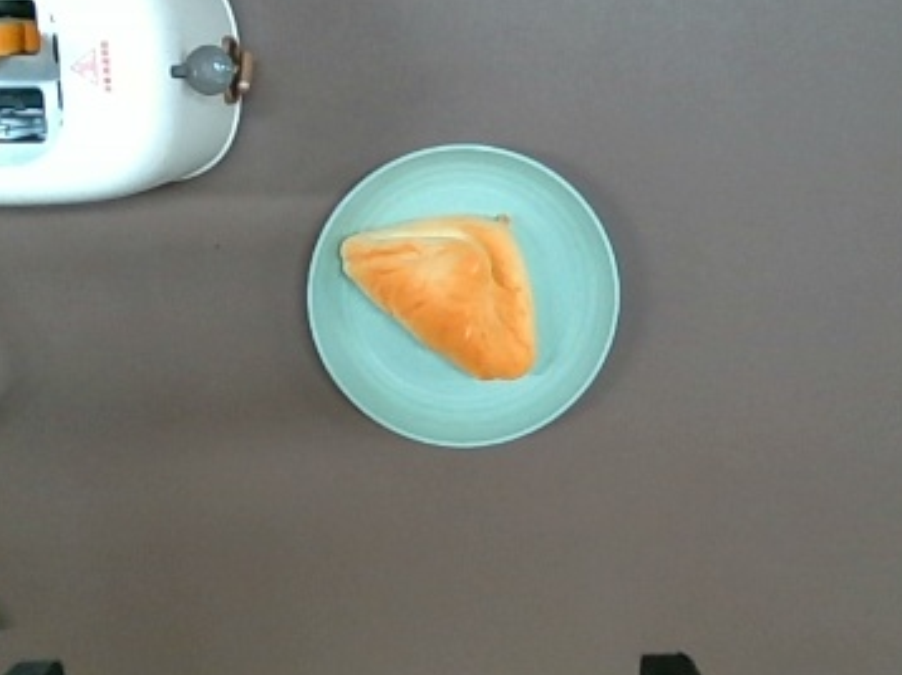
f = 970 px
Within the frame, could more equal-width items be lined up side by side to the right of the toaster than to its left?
yes
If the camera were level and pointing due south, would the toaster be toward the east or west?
east
